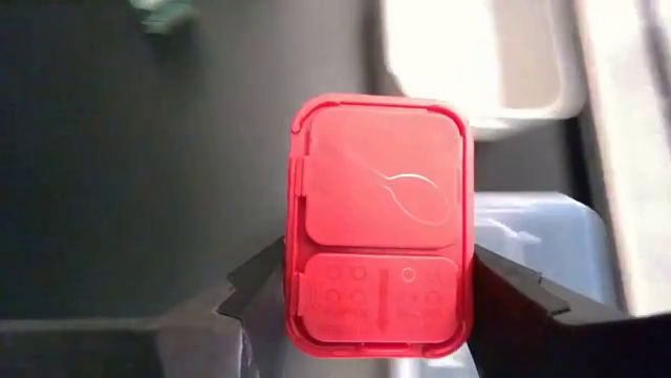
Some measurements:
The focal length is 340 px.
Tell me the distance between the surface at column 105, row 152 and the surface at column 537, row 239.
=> roughly 34.7 centimetres
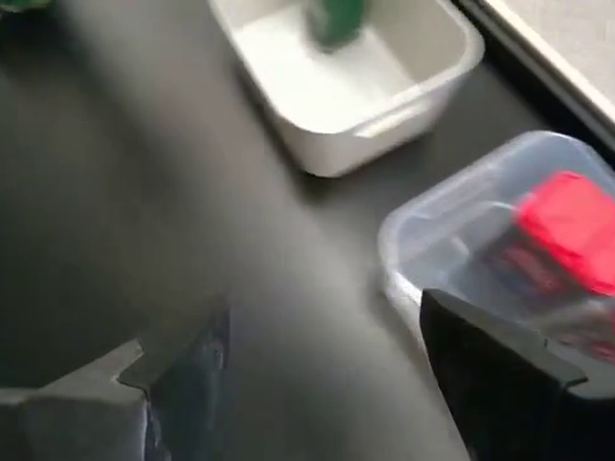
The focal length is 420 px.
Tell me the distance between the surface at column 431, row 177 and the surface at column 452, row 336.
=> roughly 26.9 centimetres
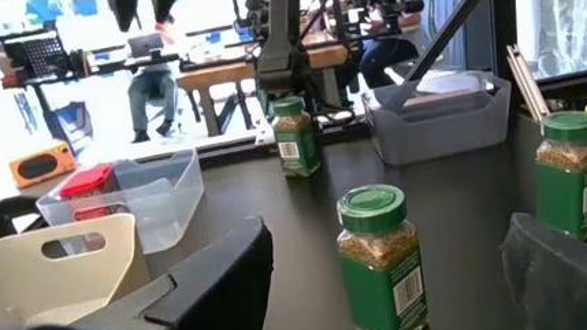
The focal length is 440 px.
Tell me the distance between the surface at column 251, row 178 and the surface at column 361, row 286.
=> roughly 39.7 centimetres
